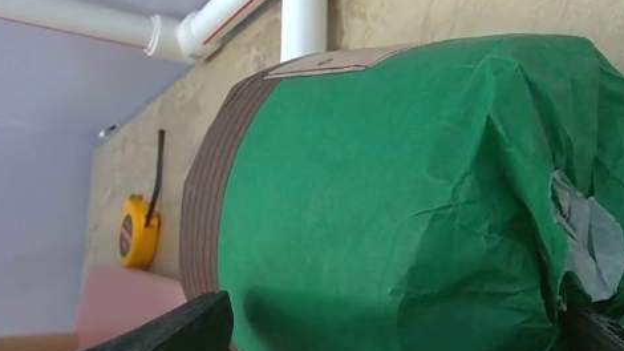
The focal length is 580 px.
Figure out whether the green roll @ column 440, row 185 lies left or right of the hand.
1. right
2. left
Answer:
1.
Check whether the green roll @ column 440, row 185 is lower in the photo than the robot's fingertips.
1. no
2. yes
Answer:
1.
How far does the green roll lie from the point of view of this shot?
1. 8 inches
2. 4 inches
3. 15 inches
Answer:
2.
